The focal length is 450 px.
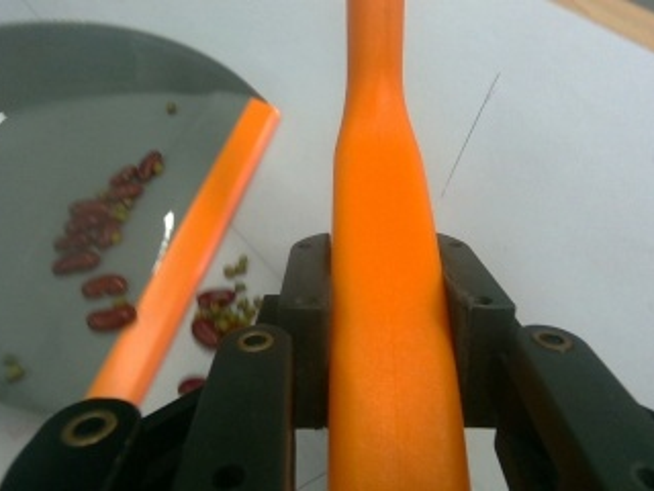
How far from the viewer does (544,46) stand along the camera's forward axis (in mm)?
291

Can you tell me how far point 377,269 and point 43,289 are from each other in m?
0.159

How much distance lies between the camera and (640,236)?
8.24 inches

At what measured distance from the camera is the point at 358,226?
9.6 centimetres

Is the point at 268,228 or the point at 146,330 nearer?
the point at 146,330

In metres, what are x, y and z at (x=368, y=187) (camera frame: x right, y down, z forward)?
(0.010, -0.014, 0.106)

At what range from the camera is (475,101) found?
0.258 metres

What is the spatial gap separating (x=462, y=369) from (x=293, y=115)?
0.648 feet

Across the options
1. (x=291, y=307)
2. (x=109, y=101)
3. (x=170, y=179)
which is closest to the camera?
(x=291, y=307)

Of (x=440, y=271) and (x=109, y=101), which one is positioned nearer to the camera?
(x=440, y=271)

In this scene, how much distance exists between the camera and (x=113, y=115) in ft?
0.794

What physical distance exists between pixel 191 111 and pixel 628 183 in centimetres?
23.6

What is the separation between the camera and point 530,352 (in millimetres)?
67

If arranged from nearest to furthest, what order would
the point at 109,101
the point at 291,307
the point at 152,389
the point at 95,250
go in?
the point at 291,307 → the point at 152,389 → the point at 95,250 → the point at 109,101

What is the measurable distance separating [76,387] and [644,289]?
0.780 feet

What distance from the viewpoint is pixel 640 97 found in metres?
0.266

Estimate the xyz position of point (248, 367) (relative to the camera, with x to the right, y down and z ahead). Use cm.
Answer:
(-1.1, 1.8, 6.5)

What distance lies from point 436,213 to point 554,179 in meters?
0.070

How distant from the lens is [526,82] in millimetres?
269

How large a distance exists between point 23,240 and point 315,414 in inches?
7.05

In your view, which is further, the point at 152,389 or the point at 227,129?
the point at 227,129

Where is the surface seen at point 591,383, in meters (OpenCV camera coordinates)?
(0.036, 0.019, 0.060)

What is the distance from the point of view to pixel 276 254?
19.7 cm
